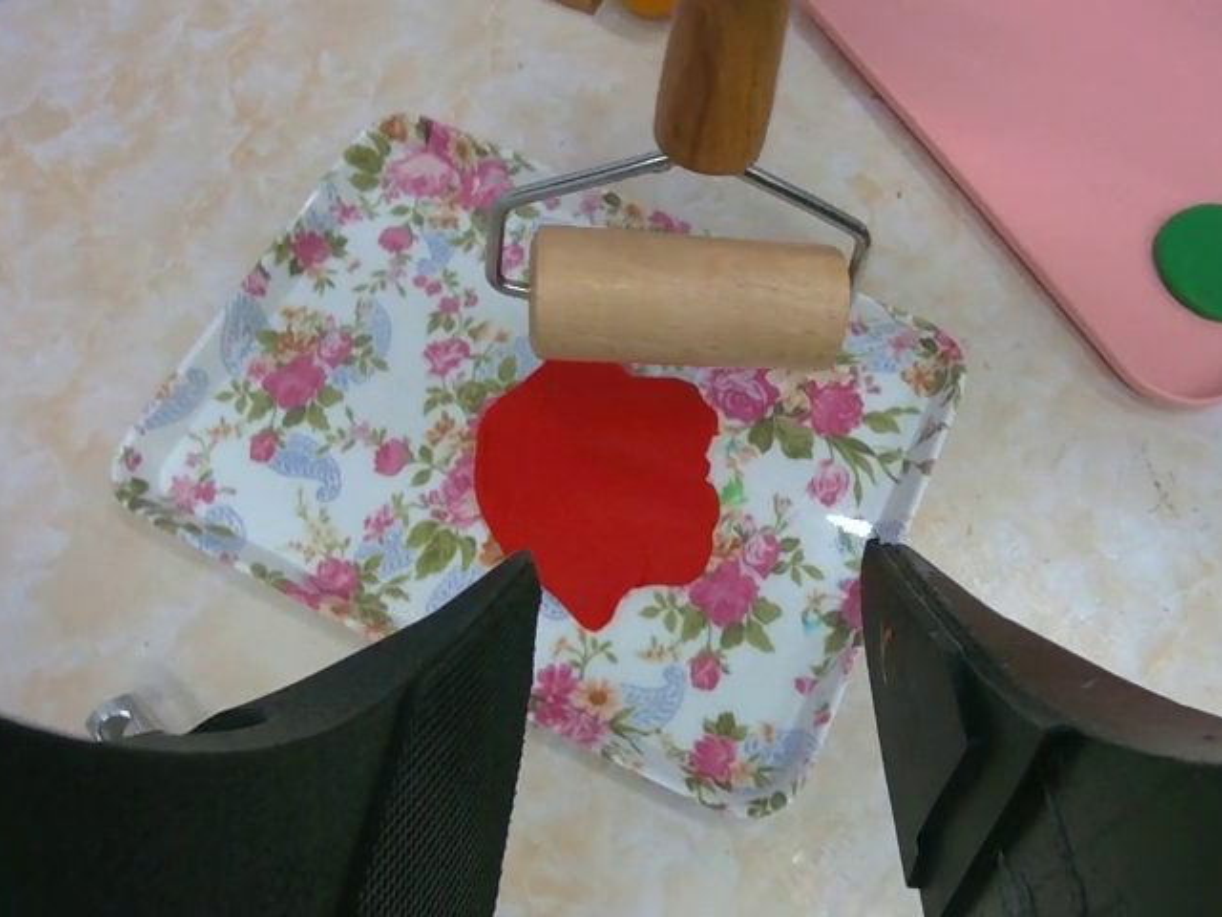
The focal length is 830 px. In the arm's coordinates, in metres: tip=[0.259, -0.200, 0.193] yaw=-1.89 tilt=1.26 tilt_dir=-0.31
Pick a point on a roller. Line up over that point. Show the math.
Roller: at (646, 297)
Where the gripper would land: (717, 689)
Gap right in the image ≈ -0.021 m
Gap up in the image ≈ 0.094 m
Image right, in the arm's axes = (cos(yaw), sin(yaw)) = (cos(-1.89), sin(-1.89)) = (-0.314, -0.949)
Image up, in the arm's axes = (-sin(yaw), cos(yaw)) = (0.949, -0.314)
Move = gap right × image right + gap up × image up = -0.021 × (-0.314, -0.949) + 0.094 × (0.949, -0.314) = (0.096, -0.010) m
New position = tip + move = (0.259, -0.200) + (0.096, -0.010) = (0.355, -0.210) m
Distance to move = √(0.096² + (-0.010)²) = 0.097 m
Lined up before the move (within 0.02 m)? 0.097 ≥ 0.02, so no
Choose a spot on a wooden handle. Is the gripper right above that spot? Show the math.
Wooden handle: at (724, 48)
Where the gripper would land: (717, 689)
Gap right in the image ≈ 0.002 m
Gap up in the image ≈ 0.112 m
Image right, in the arm's axes = (cos(yaw), sin(yaw)) = (cos(-1.89), sin(-1.89)) = (-0.314, -0.949)
Image up, in the arm's axes = (-sin(yaw), cos(yaw)) = (0.949, -0.314)
Move = gap right × image right + gap up × image up = 0.002 × (-0.314, -0.949) + 0.112 × (0.949, -0.314) = (0.106, -0.037) m
New position = tip + move = (0.259, -0.200) + (0.106, -0.037) = (0.365, -0.237) m
Distance to move = √(0.106² + (-0.037)²) = 0.112 m
Lined up (within 0.02 m)? 0.112 ≥ 0.02, so no
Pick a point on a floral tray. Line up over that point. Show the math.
Floral tray: at (296, 449)
Where the gripper would land: (717, 689)
Gap right in the image ≈ -0.174 m
Gap up in the image ≈ 0.094 m
Image right, in the arm's axes = (cos(yaw), sin(yaw)) = (cos(-1.89), sin(-1.89)) = (-0.314, -0.949)
Image up, in the arm's axes = (-sin(yaw), cos(yaw)) = (0.949, -0.314)
Move = gap right × image right + gap up × image up = -0.174 × (-0.314, -0.949) + 0.094 × (0.949, -0.314) = (0.144, 0.136) m
New position = tip + move = (0.259, -0.200) + (0.144, 0.136) = (0.403, -0.064) m
Distance to move = √(0.144² + 0.136²) = 0.198 m
Lined up before the move (within 0.02 m)? 0.198 ≥ 0.02, so no
